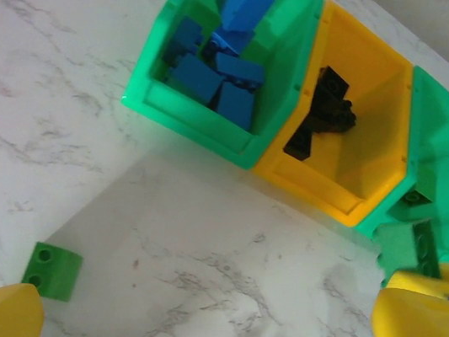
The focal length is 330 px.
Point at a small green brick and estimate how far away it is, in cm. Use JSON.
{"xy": [54, 267], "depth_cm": 20.4}
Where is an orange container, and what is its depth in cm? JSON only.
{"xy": [353, 168], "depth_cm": 34.0}
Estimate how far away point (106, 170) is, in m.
0.263
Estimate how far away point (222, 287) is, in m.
0.279
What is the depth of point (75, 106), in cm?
26.6
